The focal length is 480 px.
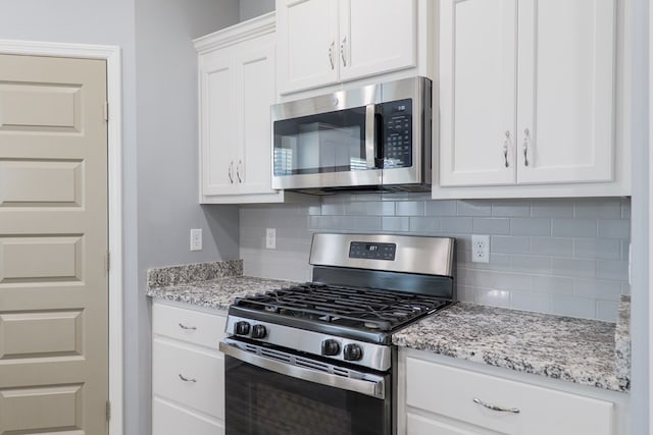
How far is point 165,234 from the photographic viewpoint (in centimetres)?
254

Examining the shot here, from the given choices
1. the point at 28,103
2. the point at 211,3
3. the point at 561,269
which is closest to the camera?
the point at 561,269

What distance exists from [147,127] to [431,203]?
1.48 meters

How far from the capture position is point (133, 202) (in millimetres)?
2424

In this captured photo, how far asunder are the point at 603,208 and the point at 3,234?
2.58 m

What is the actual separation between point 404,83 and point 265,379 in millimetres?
1239

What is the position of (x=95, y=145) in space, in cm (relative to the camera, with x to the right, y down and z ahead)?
(-115, -36, 238)

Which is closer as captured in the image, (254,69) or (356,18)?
(356,18)

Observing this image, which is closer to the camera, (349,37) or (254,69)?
(349,37)

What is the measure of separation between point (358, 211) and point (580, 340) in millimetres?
1175

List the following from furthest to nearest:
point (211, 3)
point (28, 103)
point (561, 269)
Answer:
point (211, 3), point (28, 103), point (561, 269)

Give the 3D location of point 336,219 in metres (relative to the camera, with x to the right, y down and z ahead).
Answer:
(0.05, 0.01, 2.48)

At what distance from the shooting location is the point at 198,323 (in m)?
2.25

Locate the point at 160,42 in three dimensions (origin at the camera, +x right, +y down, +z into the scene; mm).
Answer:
(-870, -920, 2514)

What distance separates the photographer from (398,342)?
153cm

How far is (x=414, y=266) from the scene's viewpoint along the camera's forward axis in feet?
6.88

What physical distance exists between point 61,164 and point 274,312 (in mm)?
1349

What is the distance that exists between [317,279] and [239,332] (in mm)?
610

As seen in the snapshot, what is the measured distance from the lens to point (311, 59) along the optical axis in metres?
2.08

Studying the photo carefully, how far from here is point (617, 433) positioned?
120 cm

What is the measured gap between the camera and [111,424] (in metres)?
2.45

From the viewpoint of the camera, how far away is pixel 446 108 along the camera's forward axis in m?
1.75

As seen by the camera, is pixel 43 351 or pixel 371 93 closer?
pixel 371 93
